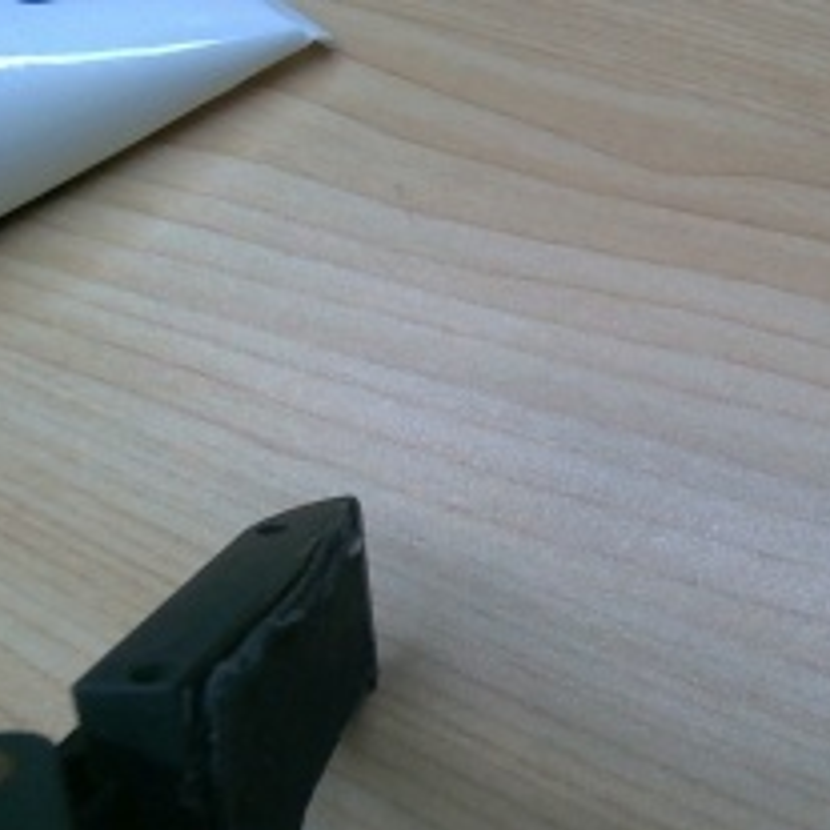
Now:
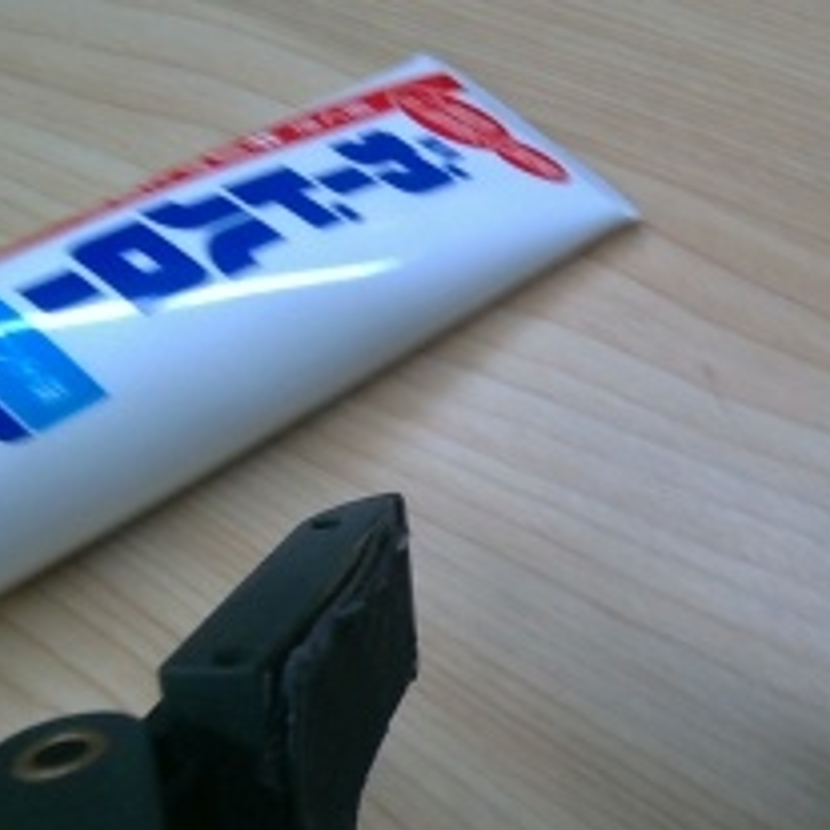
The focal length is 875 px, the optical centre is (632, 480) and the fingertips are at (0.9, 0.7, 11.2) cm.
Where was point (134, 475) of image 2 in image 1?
out of view
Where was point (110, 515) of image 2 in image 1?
out of view
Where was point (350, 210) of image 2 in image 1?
out of view
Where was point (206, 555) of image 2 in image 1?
out of view
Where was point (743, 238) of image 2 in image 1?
[449, 57]
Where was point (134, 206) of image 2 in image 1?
out of view
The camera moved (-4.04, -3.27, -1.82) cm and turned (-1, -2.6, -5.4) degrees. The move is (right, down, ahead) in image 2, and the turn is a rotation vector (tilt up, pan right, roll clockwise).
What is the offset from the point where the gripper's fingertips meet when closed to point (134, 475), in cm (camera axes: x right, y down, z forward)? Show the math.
Same point in image 1: out of view, so can't triangulate
Depth ≈ 12.9 cm
Right of the camera = (x − centre x) × depth / focal length = (134 − 632) × 12.9 / 875 = -7.3 cm
Down from the camera = (y − centre y) × depth / focal length = (475 − 480) × 12.9 / 875 = -0.1 cm
From the fingertips = (right, down, depth) − fingertips = (-7.3, -0.1, 12.9) − (0.9, 0.7, 11.2) = (-8.2, -0.8, 1.7) cm
If I closed now, would that point be between the fingertips? no
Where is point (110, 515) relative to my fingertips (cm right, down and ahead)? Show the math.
Same point in image 1: out of view, so can't triangulate
Depth ≈ 13.2 cm
Right of the camera = (x − centre x) × depth / focal length = (110 − 632) × 13.2 / 875 = -7.9 cm
Down from the camera = (y − centre y) × depth / focal length = (515 − 480) × 13.2 / 875 = 0.5 cm
From the fingertips = (right, down, depth) − fingertips = (-7.9, 0.5, 13.2) − (0.9, 0.7, 11.2) = (-8.8, -0.2, 2.0) cm
If I closed now, would that point be between the fingertips? no
